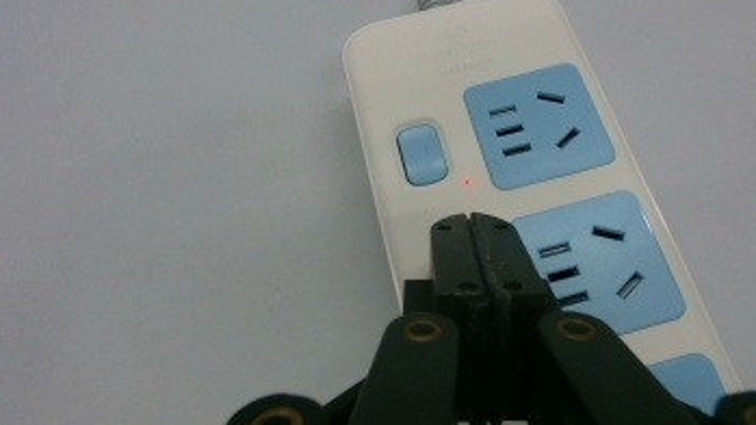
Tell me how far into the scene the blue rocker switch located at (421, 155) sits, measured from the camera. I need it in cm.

13 centimeters.

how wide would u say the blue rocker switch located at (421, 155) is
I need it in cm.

1 centimeter.

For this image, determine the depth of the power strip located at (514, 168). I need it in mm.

124 millimeters.

